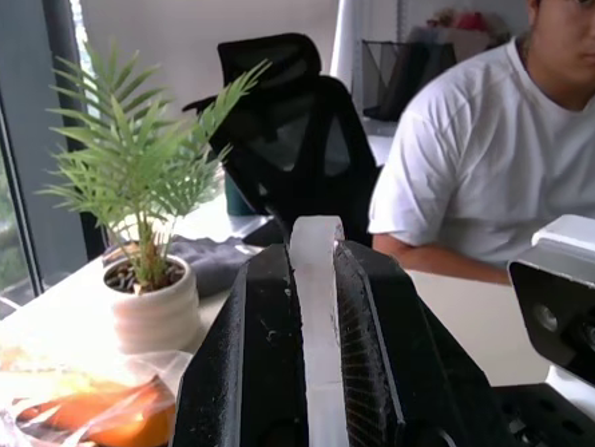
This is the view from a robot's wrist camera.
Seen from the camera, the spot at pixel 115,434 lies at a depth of 0.346 m.
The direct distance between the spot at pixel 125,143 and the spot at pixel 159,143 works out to 0.026 m.
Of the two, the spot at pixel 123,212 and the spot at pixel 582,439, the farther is the spot at pixel 123,212.
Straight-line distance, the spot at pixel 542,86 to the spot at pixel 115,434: 0.827 m.
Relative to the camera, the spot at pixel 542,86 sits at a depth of 0.877 m.
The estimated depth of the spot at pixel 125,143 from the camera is 0.384 m.
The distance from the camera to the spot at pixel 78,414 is 0.321 m.
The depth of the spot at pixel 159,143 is 0.395 m.
